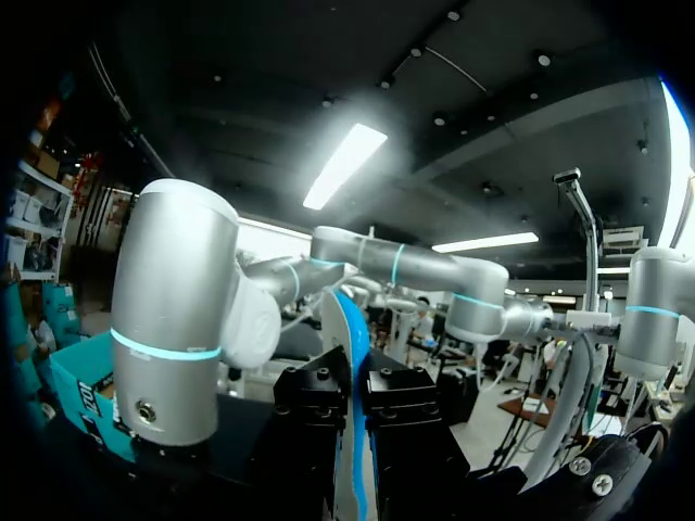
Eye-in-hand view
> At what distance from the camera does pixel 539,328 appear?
51.7 cm
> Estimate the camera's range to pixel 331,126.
227.1 cm
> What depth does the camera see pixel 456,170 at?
252.6 cm
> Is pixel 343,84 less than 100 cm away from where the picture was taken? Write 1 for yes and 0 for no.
0
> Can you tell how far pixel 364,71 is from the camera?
146.4 cm
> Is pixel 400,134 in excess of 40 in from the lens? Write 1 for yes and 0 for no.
1
